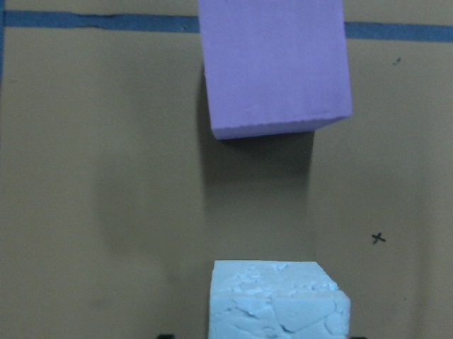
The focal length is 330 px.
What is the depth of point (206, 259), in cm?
19.8
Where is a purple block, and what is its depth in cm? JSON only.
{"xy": [277, 72], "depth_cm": 13.6}
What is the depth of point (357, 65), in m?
0.196
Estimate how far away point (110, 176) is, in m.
0.197
